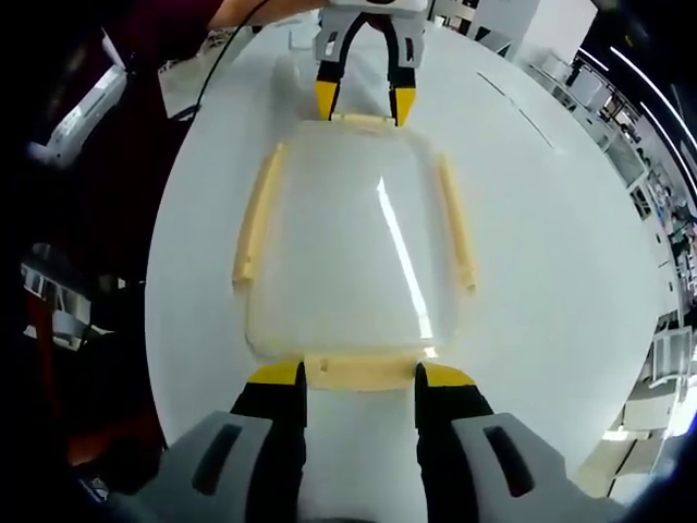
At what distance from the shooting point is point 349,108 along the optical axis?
22.1 centimetres

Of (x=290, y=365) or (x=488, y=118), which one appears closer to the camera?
(x=290, y=365)

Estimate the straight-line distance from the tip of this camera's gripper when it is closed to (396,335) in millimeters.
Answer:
18

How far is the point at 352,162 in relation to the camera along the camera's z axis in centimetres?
18.6

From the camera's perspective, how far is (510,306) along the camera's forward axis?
152mm

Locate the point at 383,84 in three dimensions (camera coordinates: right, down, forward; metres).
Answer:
(0.031, -0.260, 0.257)

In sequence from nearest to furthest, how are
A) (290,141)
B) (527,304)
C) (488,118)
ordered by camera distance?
(527,304), (290,141), (488,118)

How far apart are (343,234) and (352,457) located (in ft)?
0.493

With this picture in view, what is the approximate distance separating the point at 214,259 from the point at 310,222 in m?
0.078

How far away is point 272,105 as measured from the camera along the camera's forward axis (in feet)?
0.713

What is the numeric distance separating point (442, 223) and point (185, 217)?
0.217 m

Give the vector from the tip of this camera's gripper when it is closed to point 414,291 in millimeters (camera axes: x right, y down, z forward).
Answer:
(23, -37, 21)

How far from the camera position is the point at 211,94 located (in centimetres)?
23.5

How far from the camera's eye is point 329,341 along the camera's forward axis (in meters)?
0.132

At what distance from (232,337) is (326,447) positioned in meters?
0.091

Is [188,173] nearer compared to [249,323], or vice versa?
[249,323]

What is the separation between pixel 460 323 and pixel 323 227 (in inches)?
4.57

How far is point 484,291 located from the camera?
155 mm

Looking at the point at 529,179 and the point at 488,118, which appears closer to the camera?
the point at 529,179

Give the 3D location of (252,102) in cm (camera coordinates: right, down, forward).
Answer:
(-14.4, -21.1, 22.0)

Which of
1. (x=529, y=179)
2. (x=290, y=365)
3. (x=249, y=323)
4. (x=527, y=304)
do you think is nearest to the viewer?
(x=290, y=365)

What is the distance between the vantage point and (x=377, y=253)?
156 millimetres

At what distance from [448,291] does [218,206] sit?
7.51 inches

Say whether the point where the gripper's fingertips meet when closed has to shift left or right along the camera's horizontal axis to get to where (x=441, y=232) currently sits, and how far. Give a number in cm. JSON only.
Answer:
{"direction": "right", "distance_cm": 4.9}

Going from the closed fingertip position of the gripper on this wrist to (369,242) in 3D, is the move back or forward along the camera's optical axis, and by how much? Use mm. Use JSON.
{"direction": "forward", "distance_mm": 31}

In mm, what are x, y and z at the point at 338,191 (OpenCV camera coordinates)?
(-19, -57, 172)

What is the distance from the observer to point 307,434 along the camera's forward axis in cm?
10.9
